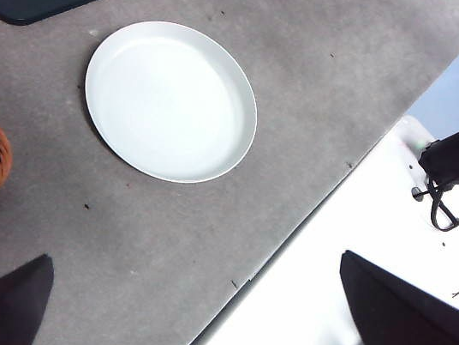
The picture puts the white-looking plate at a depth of 42.2 cm.
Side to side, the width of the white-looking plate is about 19.1 cm.
